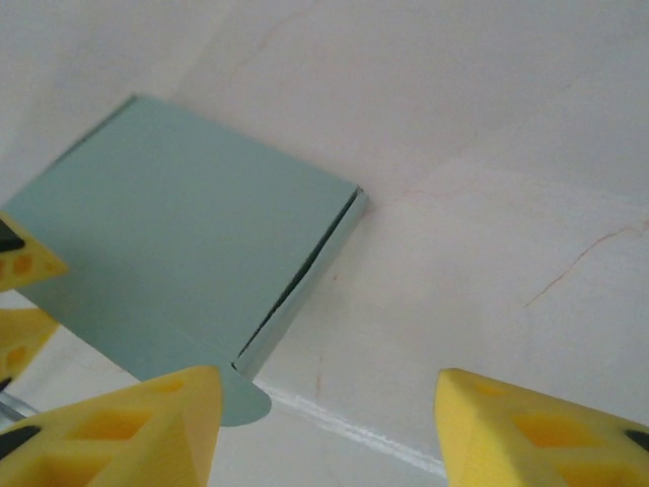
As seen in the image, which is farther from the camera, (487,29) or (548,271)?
(487,29)

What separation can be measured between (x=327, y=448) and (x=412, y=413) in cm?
6.5

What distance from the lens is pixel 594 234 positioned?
0.767 ft

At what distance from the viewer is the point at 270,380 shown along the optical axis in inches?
11.29

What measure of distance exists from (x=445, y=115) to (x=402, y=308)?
0.432 feet

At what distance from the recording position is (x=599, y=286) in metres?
0.231

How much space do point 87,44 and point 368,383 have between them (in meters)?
0.383

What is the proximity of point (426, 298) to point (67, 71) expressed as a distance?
0.379m

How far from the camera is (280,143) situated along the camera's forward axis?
29.8 centimetres

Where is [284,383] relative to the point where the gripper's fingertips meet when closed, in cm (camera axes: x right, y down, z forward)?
(-2.9, 6.6, 19.0)

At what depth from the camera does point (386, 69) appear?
278 mm

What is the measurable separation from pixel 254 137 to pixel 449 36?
0.155 metres

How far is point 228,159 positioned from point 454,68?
17.0 cm

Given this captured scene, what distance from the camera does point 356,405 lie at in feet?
0.878

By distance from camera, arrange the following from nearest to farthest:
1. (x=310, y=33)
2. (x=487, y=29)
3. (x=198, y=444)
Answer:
(x=198, y=444) → (x=487, y=29) → (x=310, y=33)

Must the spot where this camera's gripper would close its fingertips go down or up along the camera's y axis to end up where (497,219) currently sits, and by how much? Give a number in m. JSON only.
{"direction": "up", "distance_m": 0.049}

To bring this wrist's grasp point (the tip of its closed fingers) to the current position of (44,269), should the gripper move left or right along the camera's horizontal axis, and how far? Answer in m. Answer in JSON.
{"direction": "left", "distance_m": 0.141}

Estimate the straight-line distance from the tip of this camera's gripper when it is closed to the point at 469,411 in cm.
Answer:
3.3

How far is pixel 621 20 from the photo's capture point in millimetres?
238

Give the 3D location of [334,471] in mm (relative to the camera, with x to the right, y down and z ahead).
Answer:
(8, 155, 269)

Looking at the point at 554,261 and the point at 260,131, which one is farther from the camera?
the point at 260,131

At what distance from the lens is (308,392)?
27.8 cm

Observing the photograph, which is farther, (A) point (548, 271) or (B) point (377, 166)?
(B) point (377, 166)

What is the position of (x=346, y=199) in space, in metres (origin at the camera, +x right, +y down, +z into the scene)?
(0.016, -0.030, 0.272)

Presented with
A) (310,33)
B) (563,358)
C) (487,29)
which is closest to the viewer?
(563,358)

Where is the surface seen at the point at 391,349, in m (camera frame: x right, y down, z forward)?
(0.046, 0.070, 0.263)

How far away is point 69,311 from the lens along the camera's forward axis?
217mm
